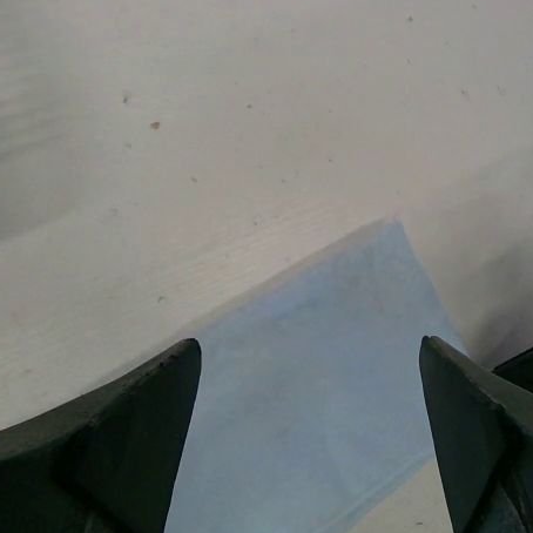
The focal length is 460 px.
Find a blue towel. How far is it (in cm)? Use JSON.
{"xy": [309, 424], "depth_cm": 33.8}
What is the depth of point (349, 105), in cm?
38.2
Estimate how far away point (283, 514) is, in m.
0.324
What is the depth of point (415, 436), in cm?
36.6
